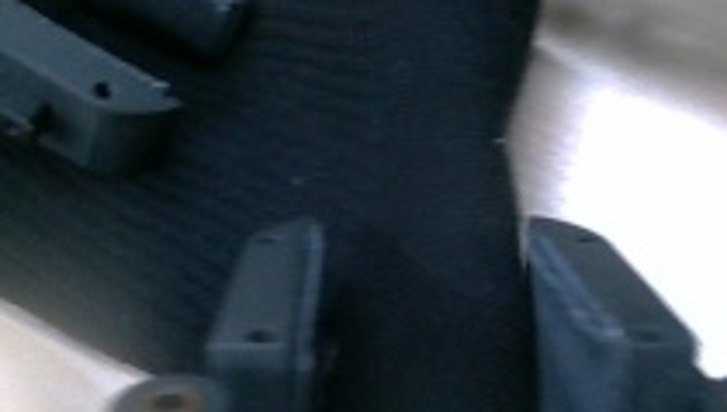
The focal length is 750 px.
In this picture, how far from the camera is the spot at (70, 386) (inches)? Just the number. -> 5.3
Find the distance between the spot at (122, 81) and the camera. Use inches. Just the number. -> 4.3
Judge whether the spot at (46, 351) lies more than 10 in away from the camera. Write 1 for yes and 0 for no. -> 0
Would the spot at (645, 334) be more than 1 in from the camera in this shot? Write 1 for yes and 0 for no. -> 1
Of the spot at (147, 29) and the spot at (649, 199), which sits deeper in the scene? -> spot at (147, 29)
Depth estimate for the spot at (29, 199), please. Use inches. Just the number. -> 5.2
